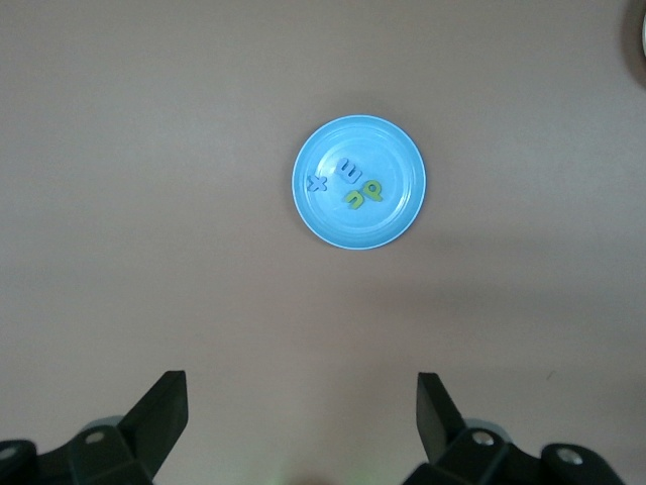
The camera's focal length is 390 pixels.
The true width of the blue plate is 20.0 centimeters.
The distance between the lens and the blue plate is 60.2 centimeters.
